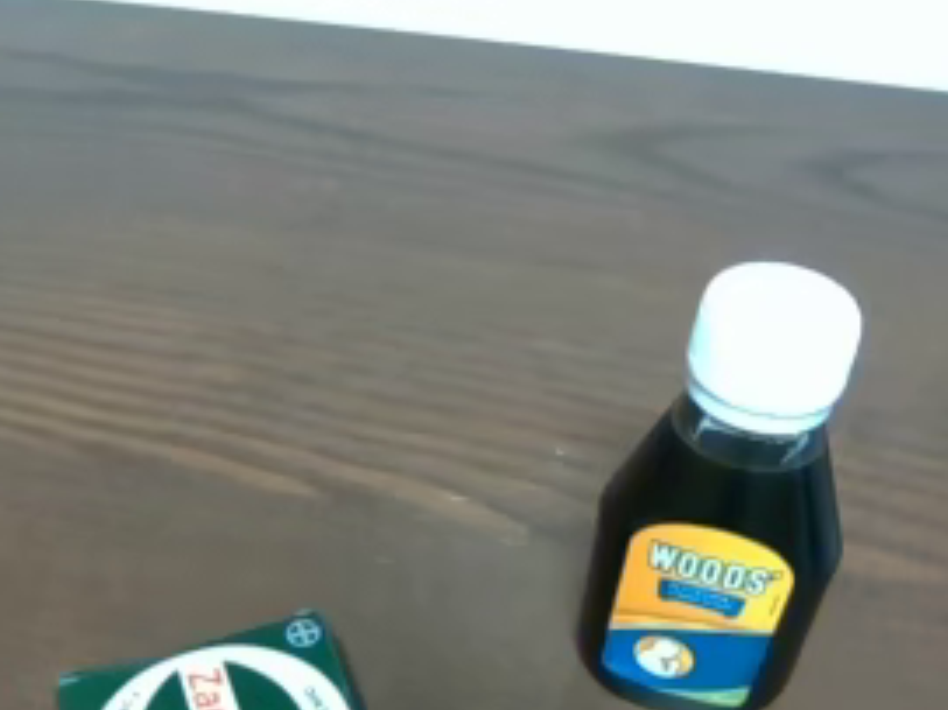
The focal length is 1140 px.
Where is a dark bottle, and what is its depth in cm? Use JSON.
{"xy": [718, 508], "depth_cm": 23.6}
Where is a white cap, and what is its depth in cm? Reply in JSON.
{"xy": [781, 316], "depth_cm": 21.5}
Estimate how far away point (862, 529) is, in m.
0.33
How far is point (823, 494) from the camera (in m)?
0.24
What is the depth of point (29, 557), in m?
0.32
